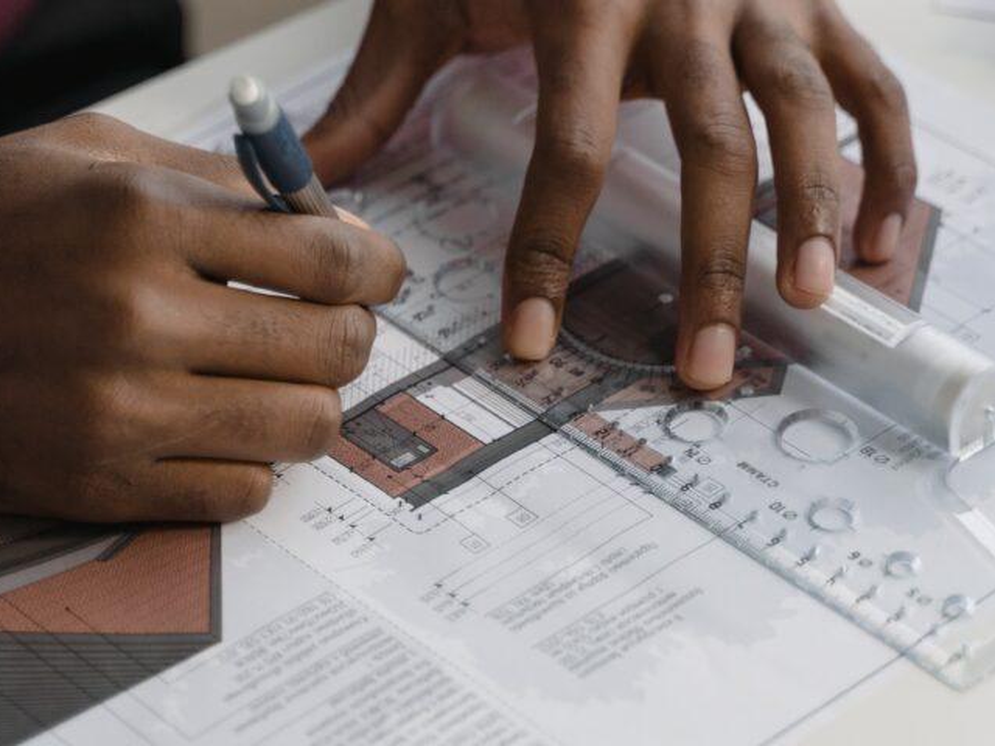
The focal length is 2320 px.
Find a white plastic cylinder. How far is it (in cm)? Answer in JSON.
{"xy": [810, 336], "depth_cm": 64.9}
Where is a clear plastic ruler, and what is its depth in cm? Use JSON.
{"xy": [726, 439], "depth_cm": 62.7}
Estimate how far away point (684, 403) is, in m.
0.64
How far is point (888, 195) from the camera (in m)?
0.69
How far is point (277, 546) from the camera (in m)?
0.60
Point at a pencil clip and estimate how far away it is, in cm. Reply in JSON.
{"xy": [257, 174], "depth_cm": 58.0}
